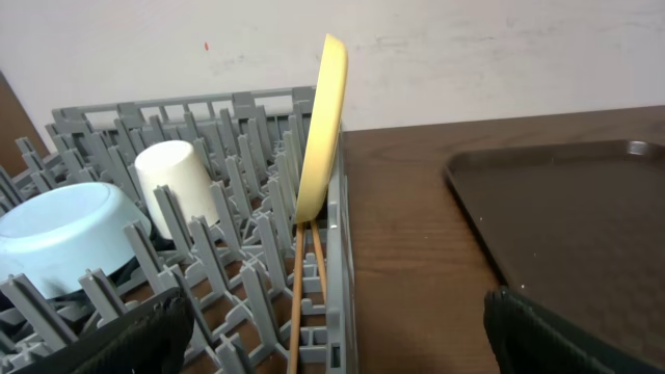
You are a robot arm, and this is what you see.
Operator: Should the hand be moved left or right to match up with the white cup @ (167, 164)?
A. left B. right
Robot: A
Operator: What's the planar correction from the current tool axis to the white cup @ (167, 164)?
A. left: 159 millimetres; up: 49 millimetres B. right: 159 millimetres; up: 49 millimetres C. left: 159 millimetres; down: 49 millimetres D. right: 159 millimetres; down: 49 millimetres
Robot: C
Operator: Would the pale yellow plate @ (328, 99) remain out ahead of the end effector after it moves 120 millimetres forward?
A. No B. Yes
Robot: B
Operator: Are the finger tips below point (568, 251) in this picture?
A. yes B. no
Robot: A
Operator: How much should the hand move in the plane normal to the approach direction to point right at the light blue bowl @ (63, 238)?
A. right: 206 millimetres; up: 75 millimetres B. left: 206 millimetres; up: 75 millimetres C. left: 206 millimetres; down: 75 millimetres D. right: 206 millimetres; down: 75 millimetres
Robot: C
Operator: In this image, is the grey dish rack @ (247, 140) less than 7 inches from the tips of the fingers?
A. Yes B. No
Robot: B
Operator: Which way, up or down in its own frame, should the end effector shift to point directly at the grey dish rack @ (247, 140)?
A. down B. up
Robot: A
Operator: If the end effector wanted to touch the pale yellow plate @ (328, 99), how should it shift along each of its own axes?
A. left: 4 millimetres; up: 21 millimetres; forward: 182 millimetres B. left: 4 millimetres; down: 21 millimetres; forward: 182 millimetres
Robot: A
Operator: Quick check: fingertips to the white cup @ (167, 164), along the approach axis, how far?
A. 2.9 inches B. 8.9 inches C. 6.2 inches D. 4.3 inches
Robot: B
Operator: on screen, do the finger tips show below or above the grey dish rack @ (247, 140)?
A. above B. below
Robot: B
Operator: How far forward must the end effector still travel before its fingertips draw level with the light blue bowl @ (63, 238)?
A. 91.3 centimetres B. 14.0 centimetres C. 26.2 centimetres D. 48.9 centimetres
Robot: B
